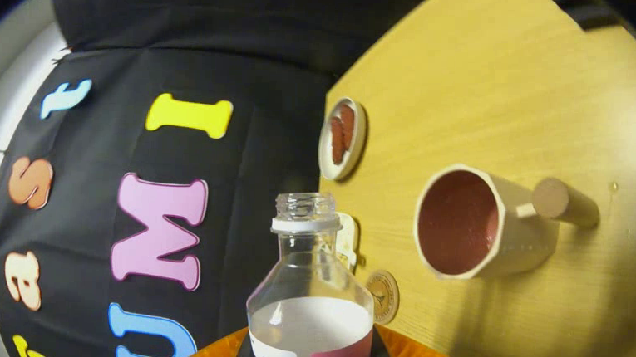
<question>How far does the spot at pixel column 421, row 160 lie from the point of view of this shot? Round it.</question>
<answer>The spot at pixel column 421, row 160 is at a depth of 42cm.</answer>
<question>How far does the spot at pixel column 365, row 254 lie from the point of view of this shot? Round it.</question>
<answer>The spot at pixel column 365, row 254 is at a depth of 49cm.</answer>
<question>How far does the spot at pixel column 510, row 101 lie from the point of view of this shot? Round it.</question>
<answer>The spot at pixel column 510, row 101 is at a depth of 27cm.</answer>
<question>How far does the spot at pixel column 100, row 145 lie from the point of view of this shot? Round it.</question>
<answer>The spot at pixel column 100, row 145 is at a depth of 70cm.</answer>
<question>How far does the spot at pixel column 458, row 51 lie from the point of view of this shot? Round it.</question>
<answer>The spot at pixel column 458, row 51 is at a depth of 37cm.</answer>
